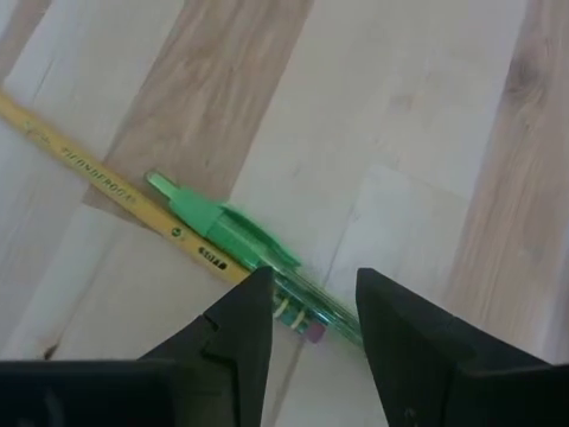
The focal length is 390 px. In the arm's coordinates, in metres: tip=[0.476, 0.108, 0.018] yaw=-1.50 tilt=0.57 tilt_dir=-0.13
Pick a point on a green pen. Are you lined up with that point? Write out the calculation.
Green pen: pixel (231, 231)
Where the gripper would land: (301, 283)
Offset right in the image ≈ -0.024 m
Offset up in the image ≈ 0.017 m
Image right, in the arm's axes = (cos(yaw), sin(yaw)) = (cos(-1.50), sin(-1.50)) = (0.071, -0.997)
Image up, in the arm's axes = (-sin(yaw), cos(yaw)) = (0.997, 0.071)
Move = offset right × image right + offset up × image up = -0.024 × (0.071, -0.997) + 0.017 × (0.997, 0.071) = (0.015, 0.025) m
New position = tip + move = (0.476, 0.108) + (0.015, 0.025) = (0.491, 0.133) m
Distance to move = √(0.015² + 0.025²) = 0.029 m
Lined up (within 0.02 m)? 0.029 ≥ 0.02, so no
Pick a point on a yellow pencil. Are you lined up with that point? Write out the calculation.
Yellow pencil: pixel (77, 166)
Where the gripper would land: (301, 283)
Offset right in the image ≈ -0.078 m
Offset up in the image ≈ 0.039 m
Image right, in the arm's axes = (cos(yaw), sin(yaw)) = (cos(-1.50), sin(-1.50)) = (0.071, -0.997)
Image up, in the arm's axes = (-sin(yaw), cos(yaw)) = (0.997, 0.071)
Move = offset right × image right + offset up × image up = -0.078 × (0.071, -0.997) + 0.039 × (0.997, 0.071) = (0.033, 0.081) m
New position = tip + move = (0.476, 0.108) + (0.033, 0.081) = (0.509, 0.189) m
Distance to move = √(0.033² + 0.081²) = 0.087 m
Lined up (within 0.02 m)? 0.087 ≥ 0.02, so no
